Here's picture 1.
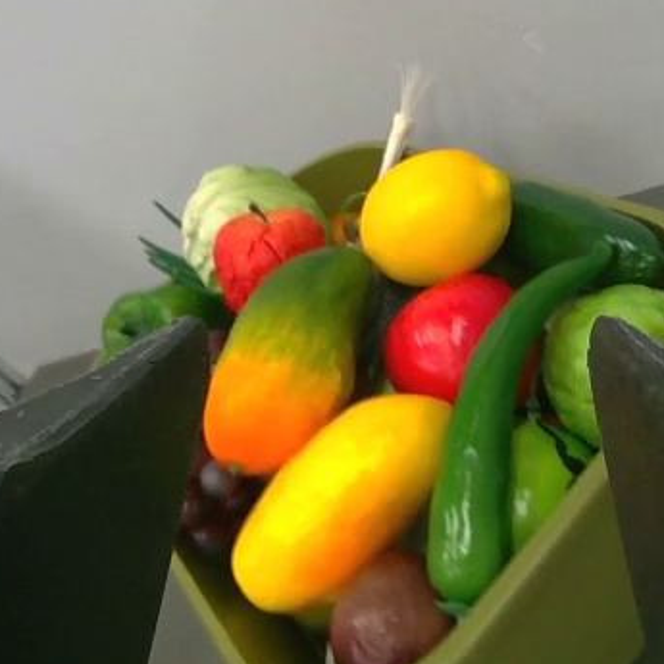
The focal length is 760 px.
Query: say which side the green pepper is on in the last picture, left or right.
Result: right
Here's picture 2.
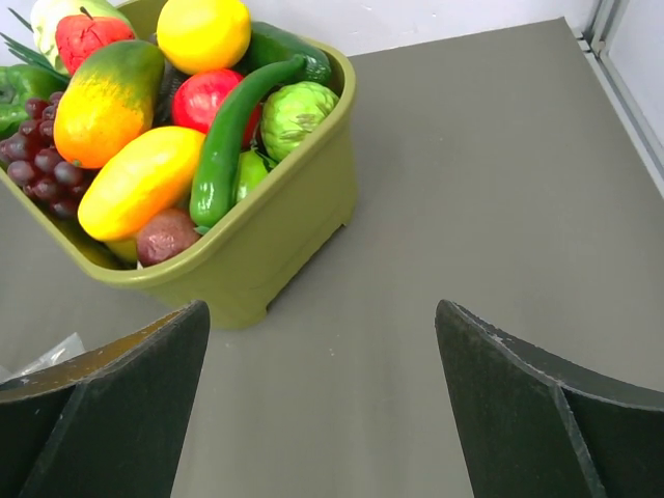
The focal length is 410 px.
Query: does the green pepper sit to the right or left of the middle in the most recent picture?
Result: left
